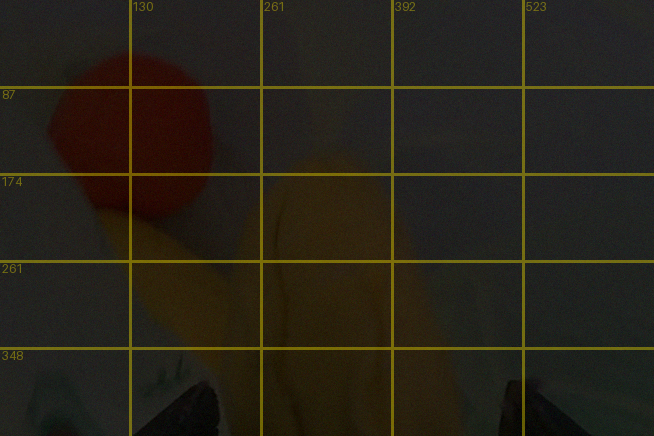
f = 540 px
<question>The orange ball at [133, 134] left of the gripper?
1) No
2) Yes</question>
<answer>2</answer>
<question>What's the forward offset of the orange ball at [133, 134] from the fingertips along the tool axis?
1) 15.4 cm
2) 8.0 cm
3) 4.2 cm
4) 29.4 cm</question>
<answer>1</answer>
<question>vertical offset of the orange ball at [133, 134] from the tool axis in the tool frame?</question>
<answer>Up 0.2 cm.</answer>
